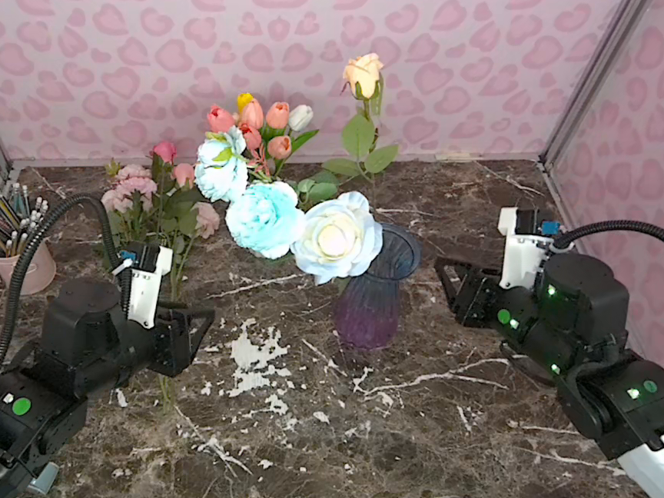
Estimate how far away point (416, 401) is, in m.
0.90
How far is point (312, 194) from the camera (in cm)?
60.7
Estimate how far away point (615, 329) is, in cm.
51.9
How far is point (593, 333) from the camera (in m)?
0.51
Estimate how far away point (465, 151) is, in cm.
127.3
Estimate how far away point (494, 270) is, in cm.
64.8
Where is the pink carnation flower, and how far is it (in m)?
(135, 178), 1.079 m
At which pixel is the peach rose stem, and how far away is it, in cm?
(363, 74), 73.9 cm
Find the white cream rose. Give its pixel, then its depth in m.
(336, 240), 0.553 m
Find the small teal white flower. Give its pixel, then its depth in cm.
(221, 167), 52.4 cm
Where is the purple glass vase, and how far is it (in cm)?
(370, 330), 95.7 cm
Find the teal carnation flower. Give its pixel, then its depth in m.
(266, 216), 0.554 m
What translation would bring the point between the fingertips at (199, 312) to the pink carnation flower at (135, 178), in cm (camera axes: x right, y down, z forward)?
-14.9, -18.8, 35.2
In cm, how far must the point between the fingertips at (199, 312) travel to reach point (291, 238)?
21.4
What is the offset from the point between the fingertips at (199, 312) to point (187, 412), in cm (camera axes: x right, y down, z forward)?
-3.2, 18.5, 16.7
